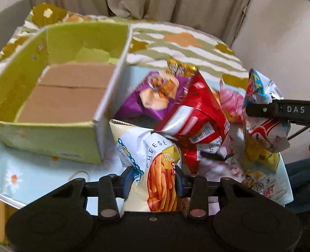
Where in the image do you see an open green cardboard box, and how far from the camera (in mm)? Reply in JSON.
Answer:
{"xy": [60, 96], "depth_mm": 298}

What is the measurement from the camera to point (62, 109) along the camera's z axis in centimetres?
28.2

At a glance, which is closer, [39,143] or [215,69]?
[39,143]

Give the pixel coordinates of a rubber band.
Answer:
(75, 174)

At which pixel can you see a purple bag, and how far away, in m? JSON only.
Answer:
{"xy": [148, 98], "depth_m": 0.249}

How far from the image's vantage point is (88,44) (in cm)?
33.7

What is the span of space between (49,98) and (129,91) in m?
0.198

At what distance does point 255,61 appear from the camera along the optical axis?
0.943 m

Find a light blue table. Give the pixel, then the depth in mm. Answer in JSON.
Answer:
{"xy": [34, 173], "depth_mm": 203}

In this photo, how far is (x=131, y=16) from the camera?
3.479 feet

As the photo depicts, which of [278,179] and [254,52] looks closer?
[278,179]

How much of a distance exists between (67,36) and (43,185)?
36.3 centimetres

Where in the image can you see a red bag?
[197,114]

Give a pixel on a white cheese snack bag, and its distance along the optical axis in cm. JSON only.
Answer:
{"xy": [154, 156], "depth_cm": 12.3}

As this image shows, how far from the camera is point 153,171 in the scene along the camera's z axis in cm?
11.6

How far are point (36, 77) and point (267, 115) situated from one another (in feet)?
1.561

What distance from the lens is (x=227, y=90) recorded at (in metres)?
0.300

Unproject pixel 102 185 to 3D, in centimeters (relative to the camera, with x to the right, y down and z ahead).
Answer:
(-3.3, 3.7, 8.4)

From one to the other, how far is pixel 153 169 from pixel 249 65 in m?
1.335

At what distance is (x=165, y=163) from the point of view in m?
0.118

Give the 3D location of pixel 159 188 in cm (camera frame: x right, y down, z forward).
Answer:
(0.3, 4.7, 10.8)

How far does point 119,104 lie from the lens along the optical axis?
0.316 metres

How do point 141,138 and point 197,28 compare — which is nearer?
point 141,138
